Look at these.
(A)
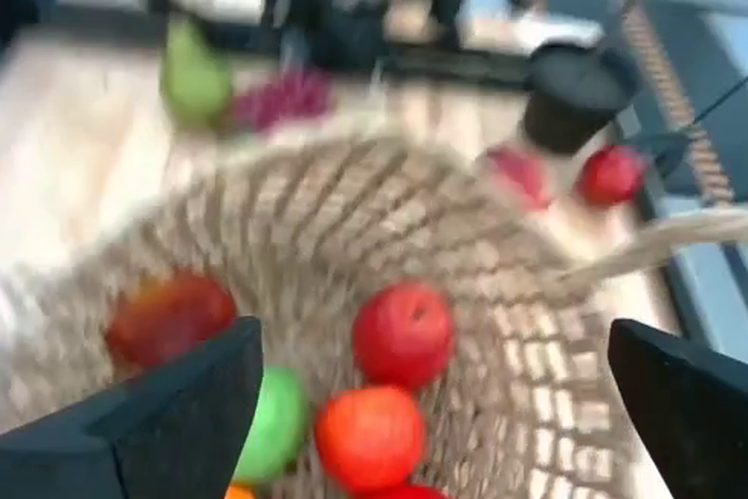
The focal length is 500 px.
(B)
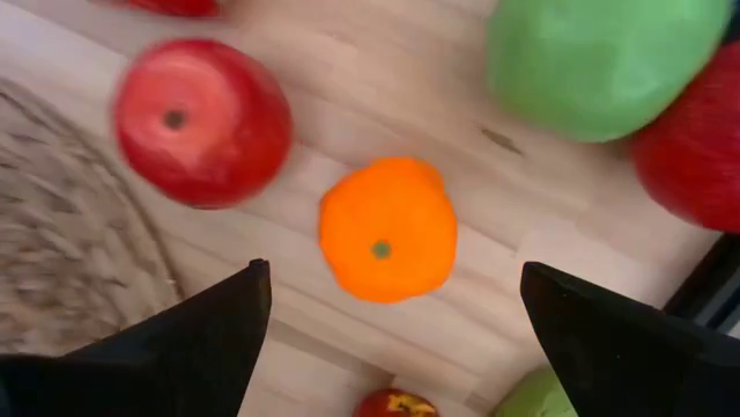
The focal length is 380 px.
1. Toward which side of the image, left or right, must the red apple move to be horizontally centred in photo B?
right
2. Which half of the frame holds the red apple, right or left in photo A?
right
